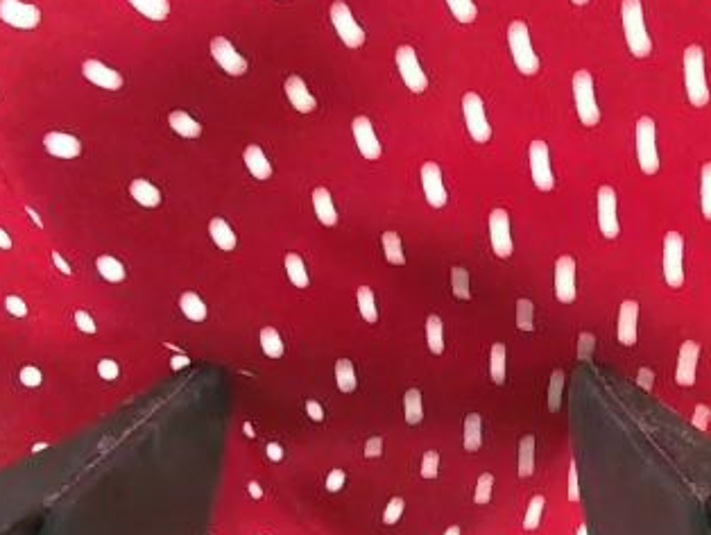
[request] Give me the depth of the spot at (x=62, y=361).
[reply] ~0.149 meters
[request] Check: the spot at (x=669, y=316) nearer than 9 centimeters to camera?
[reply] No
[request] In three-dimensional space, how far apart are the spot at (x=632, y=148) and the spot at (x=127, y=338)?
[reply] ~0.085 meters
